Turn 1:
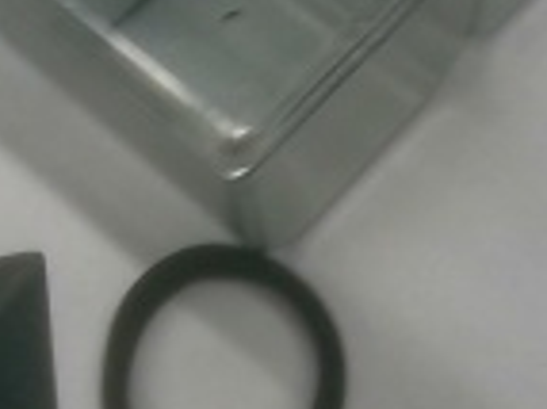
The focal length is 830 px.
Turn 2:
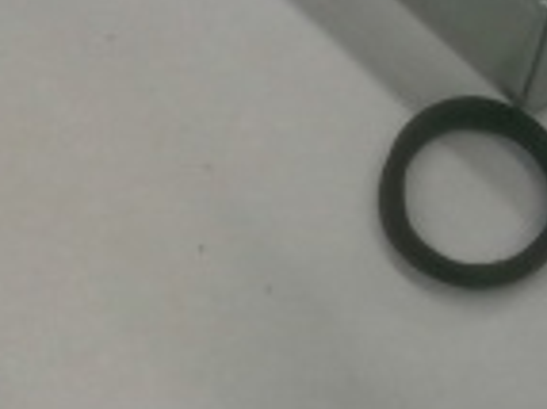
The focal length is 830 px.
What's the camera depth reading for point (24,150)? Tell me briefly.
About 20.5 cm from the camera.
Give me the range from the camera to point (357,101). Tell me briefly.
The depth is 20.5 cm.
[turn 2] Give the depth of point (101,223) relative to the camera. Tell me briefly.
It's about 19.4 cm away.
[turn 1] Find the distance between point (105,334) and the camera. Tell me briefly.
About 15.3 cm from the camera.
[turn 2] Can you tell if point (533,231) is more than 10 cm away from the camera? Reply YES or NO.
YES.
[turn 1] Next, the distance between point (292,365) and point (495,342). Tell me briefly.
Around 3.7 cm.
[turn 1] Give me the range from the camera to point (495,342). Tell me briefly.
Somewhere near 14.9 cm.
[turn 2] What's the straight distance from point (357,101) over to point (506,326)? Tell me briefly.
Best guess: 6.6 cm.
